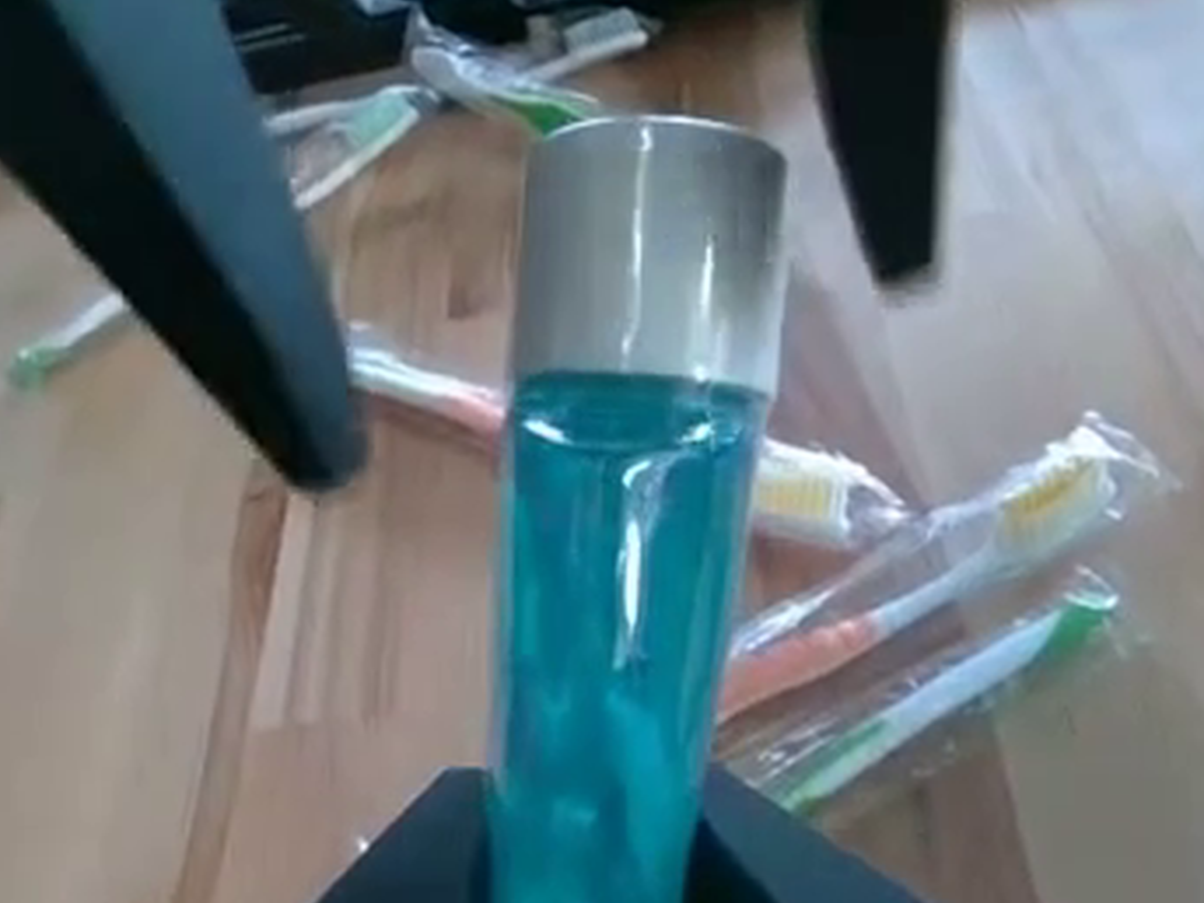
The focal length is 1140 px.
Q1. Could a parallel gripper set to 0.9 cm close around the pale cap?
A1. No.

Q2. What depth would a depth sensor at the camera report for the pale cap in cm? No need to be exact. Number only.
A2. 9

